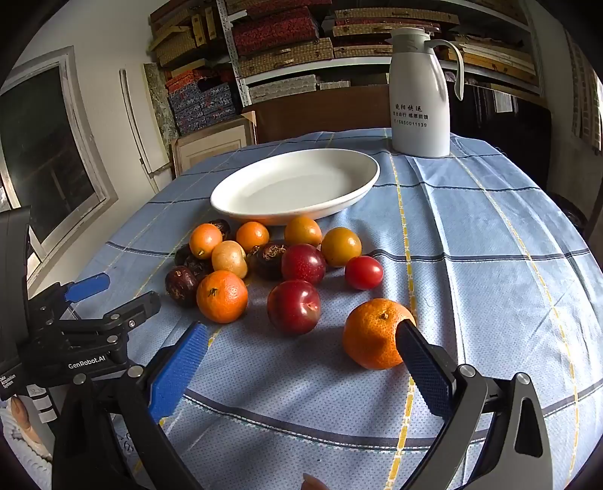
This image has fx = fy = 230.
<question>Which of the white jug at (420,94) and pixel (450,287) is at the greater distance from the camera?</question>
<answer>I think the white jug at (420,94).</answer>
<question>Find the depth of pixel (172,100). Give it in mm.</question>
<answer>1198 millimetres.</answer>
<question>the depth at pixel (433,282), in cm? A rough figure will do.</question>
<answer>Approximately 18 centimetres.</answer>
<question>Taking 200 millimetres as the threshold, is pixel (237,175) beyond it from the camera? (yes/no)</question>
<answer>Yes</answer>
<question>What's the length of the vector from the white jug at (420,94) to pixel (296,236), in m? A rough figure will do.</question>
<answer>About 0.40 metres.</answer>
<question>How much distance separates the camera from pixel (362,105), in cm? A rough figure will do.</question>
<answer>The depth is 102 centimetres.</answer>
